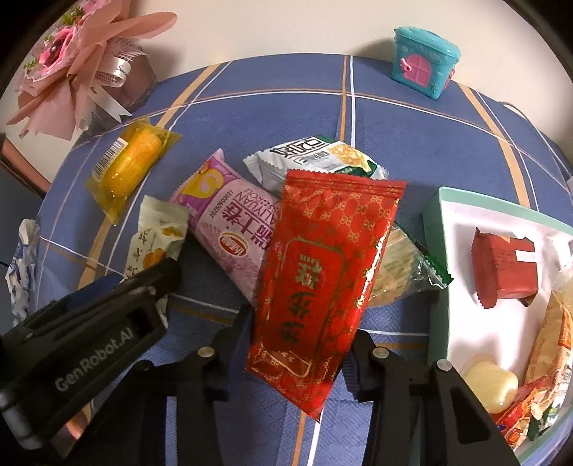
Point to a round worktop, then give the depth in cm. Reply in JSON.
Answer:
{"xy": [412, 118], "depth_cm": 16.7}

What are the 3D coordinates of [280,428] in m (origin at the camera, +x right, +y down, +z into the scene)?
(-0.006, 0.107, 0.102)

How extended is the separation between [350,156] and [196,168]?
0.427ft

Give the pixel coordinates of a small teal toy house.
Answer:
[424,66]

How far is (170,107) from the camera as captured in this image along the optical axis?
22.9 cm

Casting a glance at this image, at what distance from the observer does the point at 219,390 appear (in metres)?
0.06

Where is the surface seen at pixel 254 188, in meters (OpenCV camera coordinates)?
(-0.022, -0.040, 0.131)

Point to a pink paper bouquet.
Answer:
(72, 72)

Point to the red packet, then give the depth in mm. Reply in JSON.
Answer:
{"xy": [322, 280], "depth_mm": 87}

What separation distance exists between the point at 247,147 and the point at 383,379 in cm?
18.6

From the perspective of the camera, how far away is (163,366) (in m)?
0.07

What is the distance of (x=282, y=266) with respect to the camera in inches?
3.85

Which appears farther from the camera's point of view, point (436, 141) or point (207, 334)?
point (436, 141)

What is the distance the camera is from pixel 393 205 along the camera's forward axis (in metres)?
0.08

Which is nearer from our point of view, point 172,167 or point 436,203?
point 436,203

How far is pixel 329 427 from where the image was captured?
100mm

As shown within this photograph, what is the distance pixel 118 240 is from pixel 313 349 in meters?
0.20

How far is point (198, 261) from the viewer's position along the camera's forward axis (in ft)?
0.47

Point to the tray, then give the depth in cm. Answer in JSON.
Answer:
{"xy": [435, 219], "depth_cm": 11.2}

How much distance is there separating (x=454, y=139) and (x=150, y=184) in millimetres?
307

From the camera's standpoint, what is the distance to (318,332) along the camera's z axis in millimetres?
86

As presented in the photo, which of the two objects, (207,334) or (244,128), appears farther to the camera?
(244,128)
